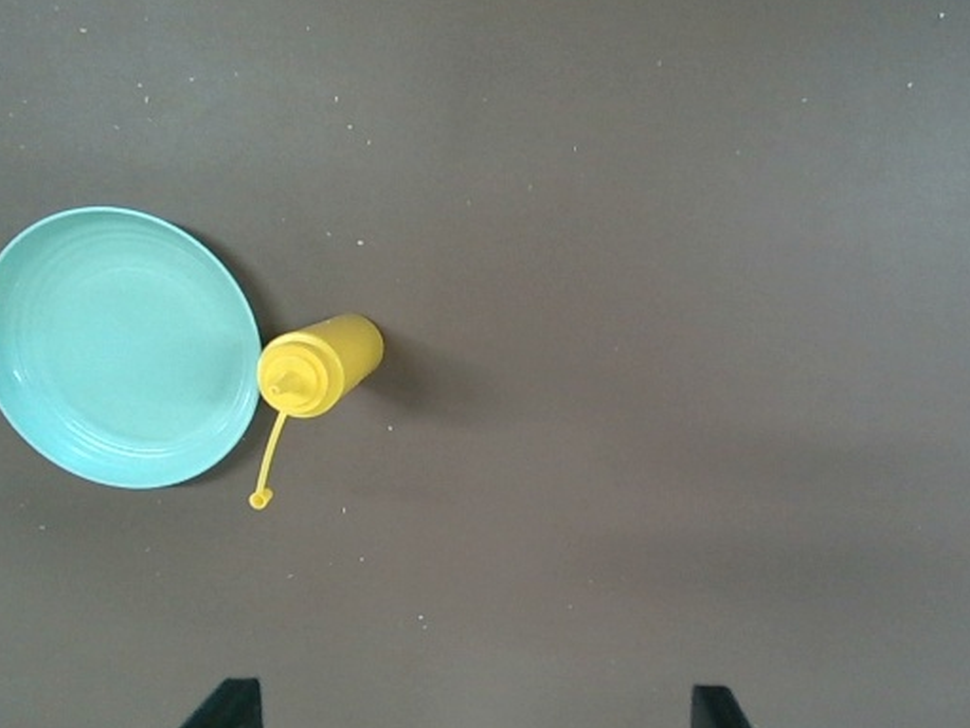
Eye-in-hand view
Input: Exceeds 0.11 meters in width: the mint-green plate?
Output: Yes
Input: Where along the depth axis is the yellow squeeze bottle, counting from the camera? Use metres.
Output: 0.388 meters
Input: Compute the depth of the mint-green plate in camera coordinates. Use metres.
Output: 0.527 meters
